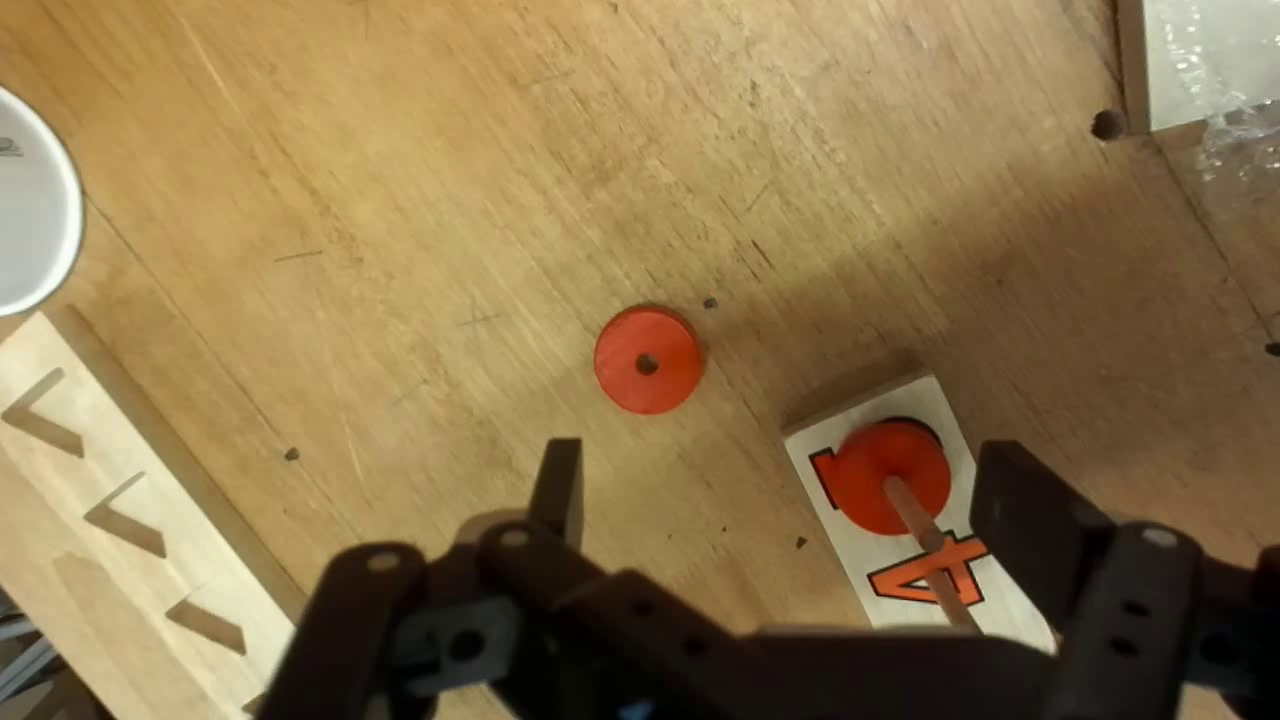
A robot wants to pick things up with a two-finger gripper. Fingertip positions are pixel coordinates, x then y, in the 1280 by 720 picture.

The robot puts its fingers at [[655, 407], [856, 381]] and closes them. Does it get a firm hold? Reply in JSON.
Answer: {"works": false, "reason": "finger_hits_object"}

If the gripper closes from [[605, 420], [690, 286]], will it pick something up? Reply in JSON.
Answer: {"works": true}

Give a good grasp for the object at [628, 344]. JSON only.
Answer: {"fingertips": [[576, 315], [728, 397]]}

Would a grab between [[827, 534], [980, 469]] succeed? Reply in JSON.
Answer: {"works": true}

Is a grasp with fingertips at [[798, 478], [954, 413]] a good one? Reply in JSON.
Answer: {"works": false, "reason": "slips"}

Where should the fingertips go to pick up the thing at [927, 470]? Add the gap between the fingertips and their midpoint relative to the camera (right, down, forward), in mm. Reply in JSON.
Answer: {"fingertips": [[771, 498], [1018, 492]], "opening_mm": 77, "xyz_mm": [81, 43, 238]}

